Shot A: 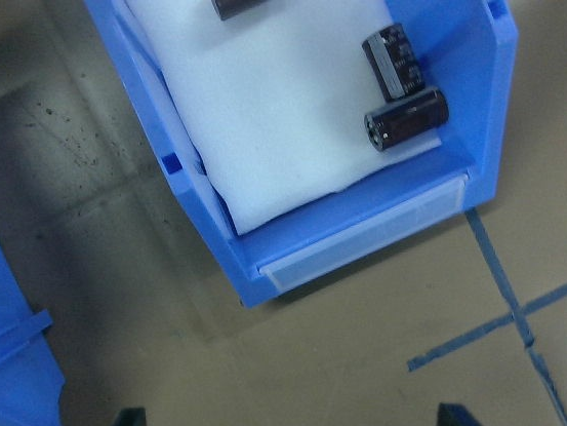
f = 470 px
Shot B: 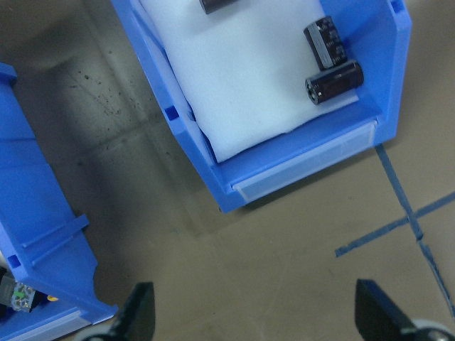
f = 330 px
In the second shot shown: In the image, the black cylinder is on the right.
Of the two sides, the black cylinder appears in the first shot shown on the right.
